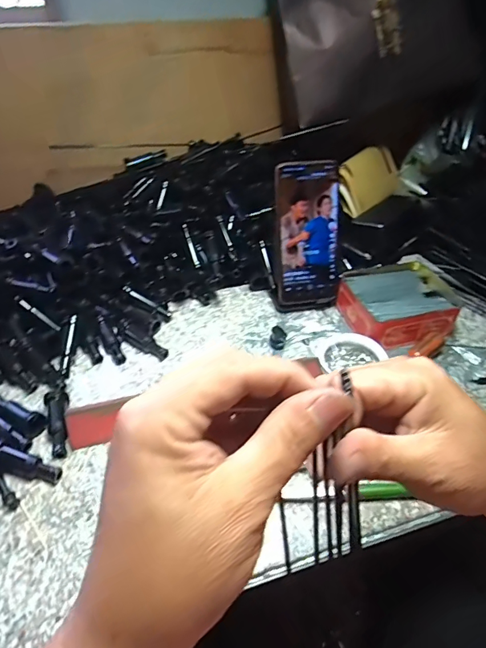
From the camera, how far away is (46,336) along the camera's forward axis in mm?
506

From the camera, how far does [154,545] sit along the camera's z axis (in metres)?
0.13

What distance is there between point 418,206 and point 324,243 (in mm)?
233

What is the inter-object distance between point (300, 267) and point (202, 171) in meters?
0.22

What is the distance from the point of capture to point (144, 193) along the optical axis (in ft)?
2.21

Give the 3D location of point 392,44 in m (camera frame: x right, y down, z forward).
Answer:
(0.211, -0.393, 0.617)

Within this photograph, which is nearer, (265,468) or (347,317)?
(265,468)

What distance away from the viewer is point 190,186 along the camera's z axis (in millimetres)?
621

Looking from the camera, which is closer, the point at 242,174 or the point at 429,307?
the point at 429,307

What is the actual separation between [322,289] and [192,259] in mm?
178

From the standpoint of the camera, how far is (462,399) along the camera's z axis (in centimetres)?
20.7

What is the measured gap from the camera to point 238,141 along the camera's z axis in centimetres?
72.3

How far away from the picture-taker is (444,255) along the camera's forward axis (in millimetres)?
604

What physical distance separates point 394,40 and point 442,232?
0.28m

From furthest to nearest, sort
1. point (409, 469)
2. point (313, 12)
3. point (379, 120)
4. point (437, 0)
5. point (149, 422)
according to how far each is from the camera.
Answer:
point (379, 120) → point (437, 0) → point (313, 12) → point (409, 469) → point (149, 422)

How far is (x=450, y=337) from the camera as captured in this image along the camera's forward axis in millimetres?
552

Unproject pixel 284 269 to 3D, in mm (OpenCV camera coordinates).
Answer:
(52, -68, 545)

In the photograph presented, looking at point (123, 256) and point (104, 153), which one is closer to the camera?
point (123, 256)

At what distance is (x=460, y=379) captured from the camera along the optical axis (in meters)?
0.50

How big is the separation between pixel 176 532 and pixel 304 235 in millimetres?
450

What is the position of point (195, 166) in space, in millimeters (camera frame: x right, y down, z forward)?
(-69, -229, 639)

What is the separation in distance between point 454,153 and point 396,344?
1.415 ft

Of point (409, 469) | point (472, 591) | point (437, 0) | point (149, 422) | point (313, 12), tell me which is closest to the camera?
point (149, 422)
